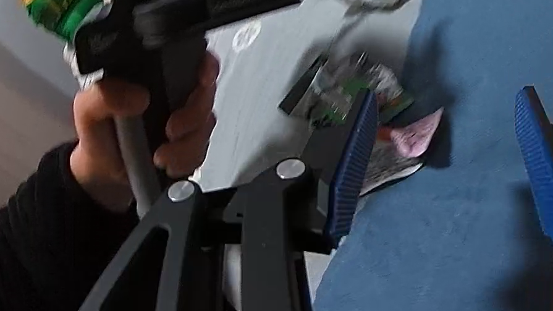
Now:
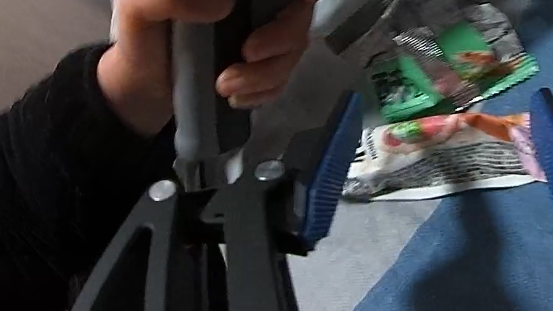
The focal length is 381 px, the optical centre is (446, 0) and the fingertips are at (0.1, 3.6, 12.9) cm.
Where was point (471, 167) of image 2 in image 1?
[382, 168]
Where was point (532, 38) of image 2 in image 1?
[408, 80]
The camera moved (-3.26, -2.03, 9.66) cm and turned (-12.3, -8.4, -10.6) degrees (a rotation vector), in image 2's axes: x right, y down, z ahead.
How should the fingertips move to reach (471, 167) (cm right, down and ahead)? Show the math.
In image 1: (382, 168)
Lens distortion: large, but it has little effect on this depth
Without the rotation = (382, 168) rotated by (12.3, 8.4, 10.6) degrees = (420, 68)
Disparity in y = 68 - 167 = -99 px
Pixels from centre = 68 - 0 = 68 px
Depth = (focal length * move down - pixels from centre * move ahead) / disparity = (381 * (-2.03) - 68 * 9.66) / (-99) = (-773.43 - 656.88) / (-99) = -1430.31 / (-99) = 14.4 cm
Right of the camera: about 1.0 cm
Down from the camera: about 6.8 cm
From the fingertips = (right, down, depth) - fingertips = (1.0, 6.8, 14.4) - (0.1, 3.6, 12.9) = (0.9, 3.2, 1.5) cm
Is that point where the fingertips would close? no
